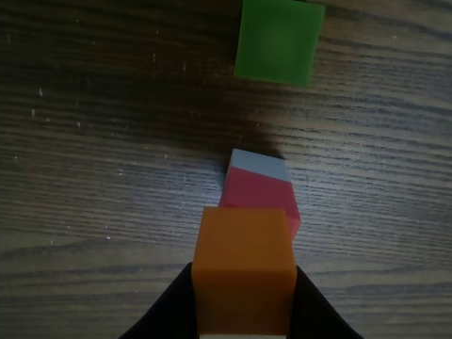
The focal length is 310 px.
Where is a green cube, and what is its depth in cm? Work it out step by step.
Location: (282, 23)
Endpoints: (240, 35), (315, 45)
Size in pixels = √((315 - 240)² + (45 - 35)²) = 76 px
Physical size ≈ 2.5 cm
Depth = focal length × physical size / size in pixels = 310 × 2.5 / 76 = 10.2 cm
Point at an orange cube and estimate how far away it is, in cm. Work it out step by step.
Location: (244, 264)
Endpoints: (192, 270), (296, 271)
Size in pixels = √((296 - 192)² + (271 - 270)²) = 104 px
Physical size ≈ 2.7 cm
Depth = focal length × physical size / size in pixels = 310 × 2.7 / 104 = 8.0 cm
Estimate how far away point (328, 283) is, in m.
0.179
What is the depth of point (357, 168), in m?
0.147
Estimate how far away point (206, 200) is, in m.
0.155
